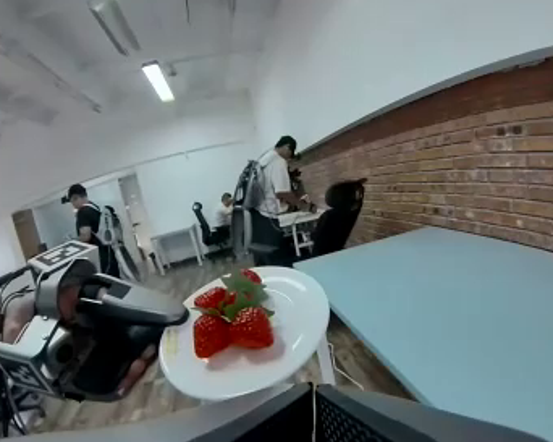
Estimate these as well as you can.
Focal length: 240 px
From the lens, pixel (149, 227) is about 4.5 m away.
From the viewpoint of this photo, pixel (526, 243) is 0.6 m away.
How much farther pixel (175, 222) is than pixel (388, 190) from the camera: 3.0 m.
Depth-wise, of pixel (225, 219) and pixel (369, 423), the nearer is pixel (369, 423).
